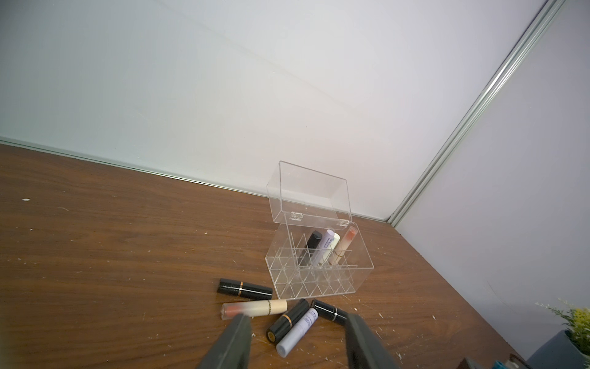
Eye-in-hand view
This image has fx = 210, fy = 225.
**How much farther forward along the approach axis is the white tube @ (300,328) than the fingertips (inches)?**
5 in.

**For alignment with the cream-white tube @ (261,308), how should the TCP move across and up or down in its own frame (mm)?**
48 mm left, 171 mm down.

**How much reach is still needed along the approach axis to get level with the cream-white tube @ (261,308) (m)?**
0.14 m.

